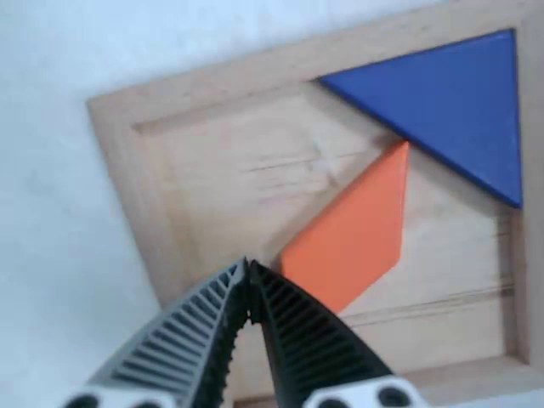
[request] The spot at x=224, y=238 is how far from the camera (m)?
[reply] 0.119 m.
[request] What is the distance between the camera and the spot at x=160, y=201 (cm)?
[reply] 11.7 cm.
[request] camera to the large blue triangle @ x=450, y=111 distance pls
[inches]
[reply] 4.1 in.
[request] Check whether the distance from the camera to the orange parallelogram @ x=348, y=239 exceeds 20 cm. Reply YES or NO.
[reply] NO.
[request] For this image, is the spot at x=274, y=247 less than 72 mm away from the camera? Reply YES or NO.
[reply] NO.
